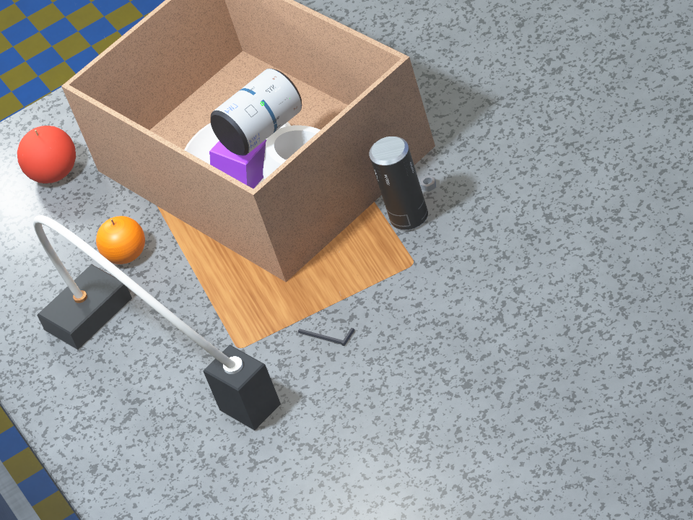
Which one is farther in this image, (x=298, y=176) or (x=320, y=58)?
(x=320, y=58)

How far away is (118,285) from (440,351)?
1.536ft

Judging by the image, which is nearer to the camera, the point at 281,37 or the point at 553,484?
the point at 553,484

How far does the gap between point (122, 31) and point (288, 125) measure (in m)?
1.400

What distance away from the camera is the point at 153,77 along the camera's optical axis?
11.484 feet

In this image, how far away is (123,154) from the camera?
339.1cm

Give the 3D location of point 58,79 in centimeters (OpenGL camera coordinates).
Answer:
(-55.6, 34.9, -468.4)

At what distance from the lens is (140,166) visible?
3.374 m

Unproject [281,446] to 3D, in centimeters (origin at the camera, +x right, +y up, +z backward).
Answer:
(-8.3, -23.6, -307.3)

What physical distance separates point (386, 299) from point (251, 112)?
313mm

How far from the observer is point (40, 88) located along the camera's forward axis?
4.677m

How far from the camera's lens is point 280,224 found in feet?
10.534

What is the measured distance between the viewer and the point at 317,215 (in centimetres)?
325.7

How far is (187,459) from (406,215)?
0.452 m

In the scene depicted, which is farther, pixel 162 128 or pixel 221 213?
pixel 162 128

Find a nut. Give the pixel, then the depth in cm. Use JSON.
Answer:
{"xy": [427, 180], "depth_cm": 333.1}

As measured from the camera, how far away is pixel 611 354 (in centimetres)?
304.9

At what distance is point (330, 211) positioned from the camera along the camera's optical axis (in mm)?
3274
